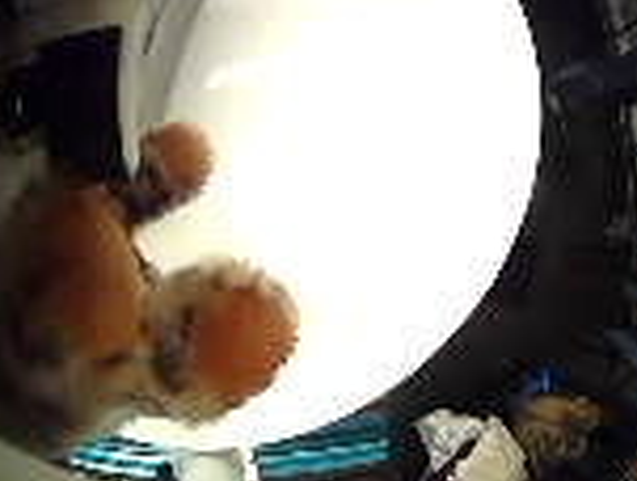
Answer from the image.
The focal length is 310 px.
I want to know how far the point at (301, 457) is from the camera. (in inches) A rough figure will do.
Answer:
19 inches.
What's the camera depth reading for the point at (537, 234)? (in inches) A rough figure will do.
Answer:
50 inches.
How far off is the point at (592, 436) from whoever took this picture? (in inches) A rough figure will do.
Answer:
36 inches.
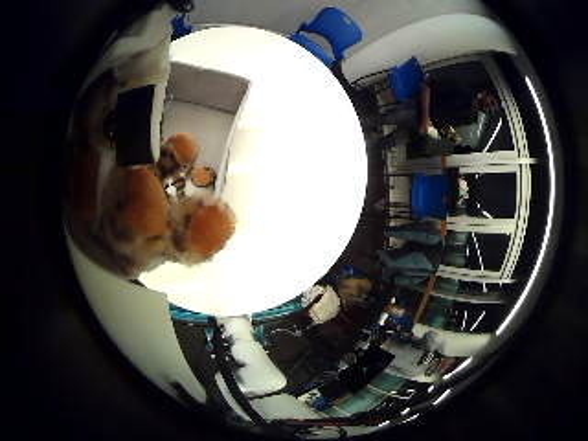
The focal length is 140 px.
I want to know how far the point at (239, 258) is from the camera. (in inches) A rough figure will do.
Answer:
13 inches.
What's the camera depth reading for the point at (395, 192)? (in inches) A rough figure will do.
Answer:
95 inches.
How far off is the point at (436, 177) from whoever took this picture? (in inches) A rough figure will do.
Answer:
46 inches.
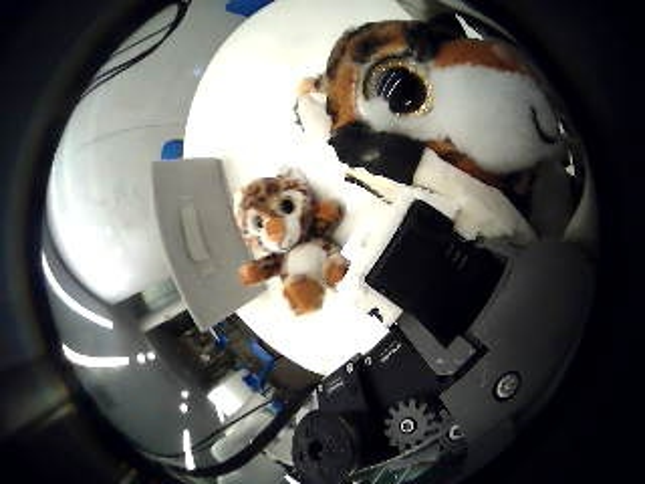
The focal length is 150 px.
I want to know how far the point at (184, 285) is from the camera. (in inches) A rough figure will do.
Answer:
7 inches.
What's the camera depth reading for the point at (285, 269)? (in inches) A rough figure will do.
Answer:
6 inches.
How far off is the point at (206, 202) from whoever took this picture? (in inches) A rough figure will do.
Answer:
10 inches.
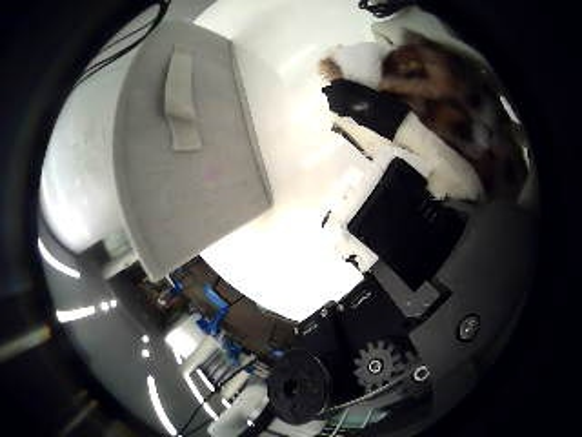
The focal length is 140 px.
I want to know how far the point at (304, 95) is from the camera. (in inches) A rough figure will do.
Answer:
5 inches.
What's the camera depth reading for the point at (284, 230)? (in inches) A rough figure will do.
Answer:
8 inches.
How far off is the point at (279, 217) from whoever took this picture? (in inches) A rough figure will do.
Answer:
8 inches.
